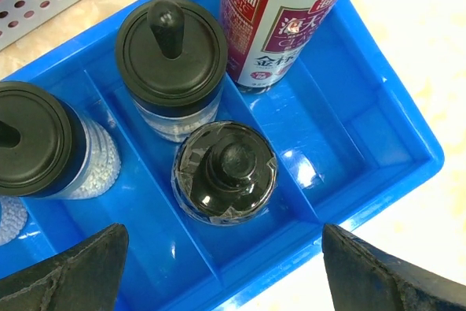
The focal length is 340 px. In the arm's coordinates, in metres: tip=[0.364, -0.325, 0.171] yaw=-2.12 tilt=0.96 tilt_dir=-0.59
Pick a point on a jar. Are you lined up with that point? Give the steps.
Jar: at (35, 151)
Where the gripper would land if lowered vertically: (218, 230)
Offset right in the picture ≈ -0.097 m
Offset up in the picture ≈ 0.042 m
Picture right, in the arm's axes = (cos(yaw), sin(yaw)) = (cos(-2.12), sin(-2.12)) = (-0.522, -0.853)
Picture up, in the arm's axes = (-sin(yaw), cos(yaw)) = (0.853, -0.522)
Move = offset right * picture right + offset up * picture up = -0.097 * (-0.522, -0.853) + 0.042 * (0.853, -0.522) = (0.086, 0.061) m
Target = tip + move = (0.364, -0.325) + (0.086, 0.061) = (0.450, -0.264) m
Distance to move = sqrt(0.086^2 + 0.061^2) = 0.105 m
Lined up (within 0.02 m)? 0.105 >= 0.02, so no
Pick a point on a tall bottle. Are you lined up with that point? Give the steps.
Tall bottle: at (269, 27)
Where the gripper would land if lowered vertically: (218, 230)
Offset right in the picture ≈ 0.027 m
Offset up in the picture ≈ 0.108 m
Picture right, in the arm's axes = (cos(yaw), sin(yaw)) = (cos(-2.12), sin(-2.12)) = (-0.522, -0.853)
Picture up, in the arm's axes = (-sin(yaw), cos(yaw)) = (0.853, -0.522)
Move = offset right * picture right + offset up * picture up = 0.027 * (-0.522, -0.853) + 0.108 * (0.853, -0.522) = (0.078, -0.079) m
Target = tip + move = (0.364, -0.325) + (0.078, -0.079) = (0.442, -0.404) m
Distance to move = sqrt(0.078^2 + (-0.079)^2) = 0.111 m
Lined up (within 0.02 m)? 0.111 >= 0.02, so no
